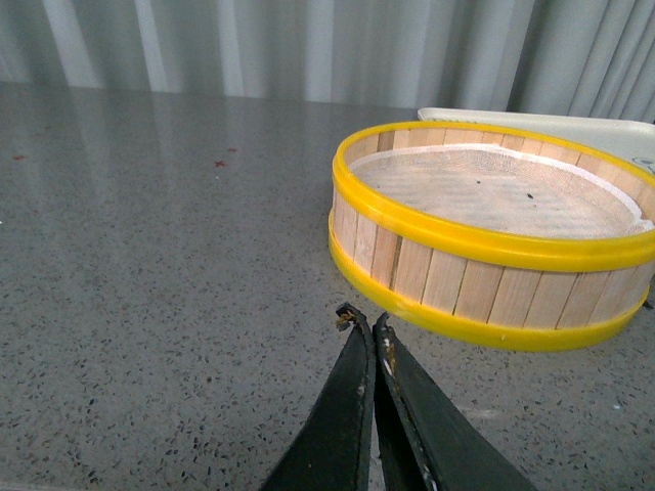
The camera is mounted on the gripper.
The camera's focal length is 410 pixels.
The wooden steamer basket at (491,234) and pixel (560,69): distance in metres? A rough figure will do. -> 0.63
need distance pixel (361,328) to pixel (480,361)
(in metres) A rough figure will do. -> 0.14
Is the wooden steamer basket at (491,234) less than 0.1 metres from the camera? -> No
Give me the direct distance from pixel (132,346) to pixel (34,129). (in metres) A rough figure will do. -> 0.46
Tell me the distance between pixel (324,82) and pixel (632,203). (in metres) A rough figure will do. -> 0.55
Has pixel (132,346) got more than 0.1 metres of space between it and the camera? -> Yes
